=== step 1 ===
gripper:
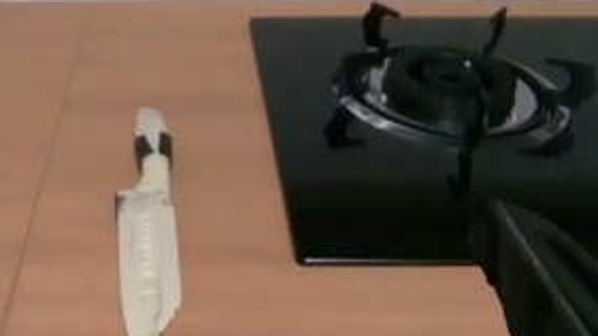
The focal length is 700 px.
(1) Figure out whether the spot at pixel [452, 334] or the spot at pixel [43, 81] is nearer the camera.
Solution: The spot at pixel [452, 334].
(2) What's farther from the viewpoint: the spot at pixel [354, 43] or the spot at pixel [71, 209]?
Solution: The spot at pixel [354, 43].
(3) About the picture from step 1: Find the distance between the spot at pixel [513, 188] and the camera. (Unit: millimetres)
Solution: 601 mm.
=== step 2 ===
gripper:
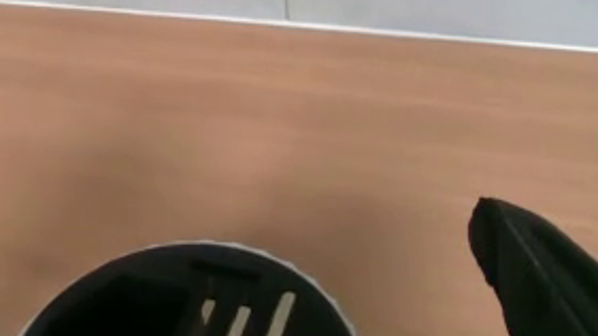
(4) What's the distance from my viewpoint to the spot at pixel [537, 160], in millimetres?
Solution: 623 mm.
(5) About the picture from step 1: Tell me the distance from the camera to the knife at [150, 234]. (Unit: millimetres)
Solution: 479 mm.
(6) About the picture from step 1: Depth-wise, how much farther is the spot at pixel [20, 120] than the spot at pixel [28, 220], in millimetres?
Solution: 117 mm.
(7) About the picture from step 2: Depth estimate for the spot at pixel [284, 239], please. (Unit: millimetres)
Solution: 579 mm.
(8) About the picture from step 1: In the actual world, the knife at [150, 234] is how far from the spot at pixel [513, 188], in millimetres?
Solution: 300 mm.
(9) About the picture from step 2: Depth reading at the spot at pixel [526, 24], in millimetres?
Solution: 669 mm.
